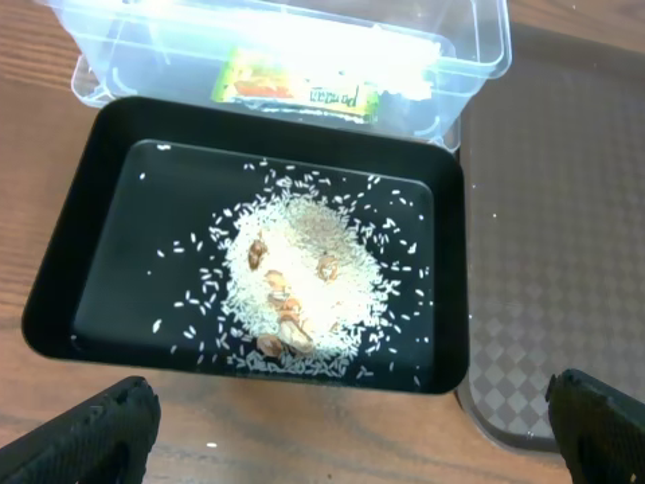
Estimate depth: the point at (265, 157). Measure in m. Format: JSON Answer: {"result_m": 0.359}
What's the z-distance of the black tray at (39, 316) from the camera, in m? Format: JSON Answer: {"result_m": 0.266}
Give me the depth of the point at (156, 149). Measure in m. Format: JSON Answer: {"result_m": 0.351}
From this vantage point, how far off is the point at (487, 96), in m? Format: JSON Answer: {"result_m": 0.415}
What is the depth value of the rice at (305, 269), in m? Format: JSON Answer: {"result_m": 0.322}
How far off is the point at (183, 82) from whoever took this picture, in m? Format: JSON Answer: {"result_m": 0.340}
